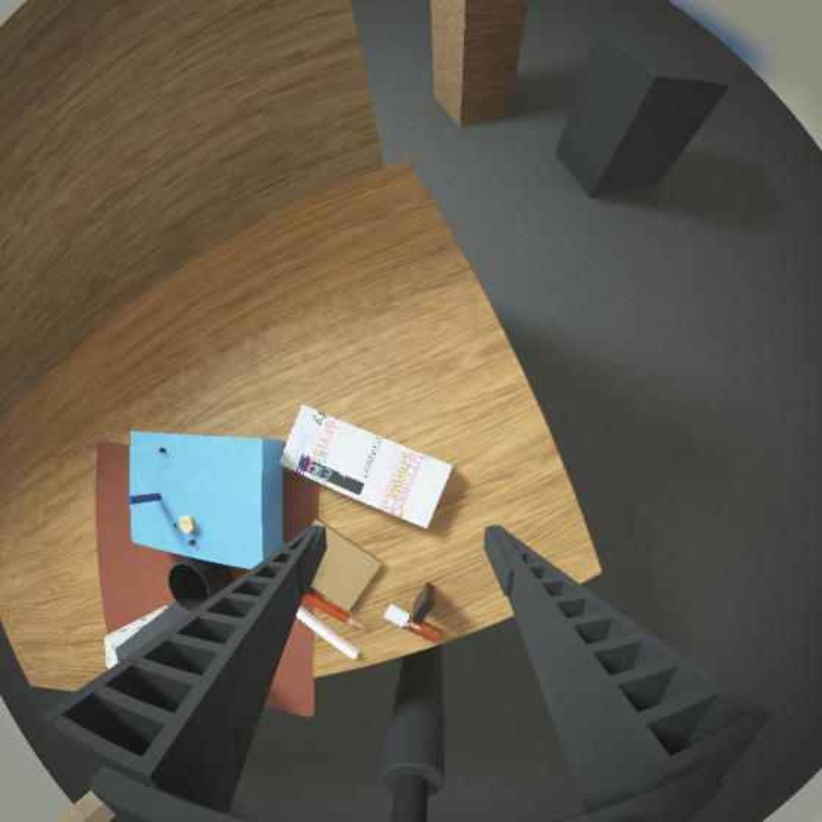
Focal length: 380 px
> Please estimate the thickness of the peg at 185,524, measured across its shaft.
0.02 m
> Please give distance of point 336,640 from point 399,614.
0.09 m
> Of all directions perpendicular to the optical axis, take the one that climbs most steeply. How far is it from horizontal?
7 degrees
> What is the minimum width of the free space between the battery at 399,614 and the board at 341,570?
0.03 m
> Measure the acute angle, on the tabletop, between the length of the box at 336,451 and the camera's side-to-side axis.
22 degrees
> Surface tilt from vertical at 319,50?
0 degrees
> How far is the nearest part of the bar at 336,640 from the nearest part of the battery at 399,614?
0.06 m
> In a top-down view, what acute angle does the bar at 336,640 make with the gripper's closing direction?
38 degrees
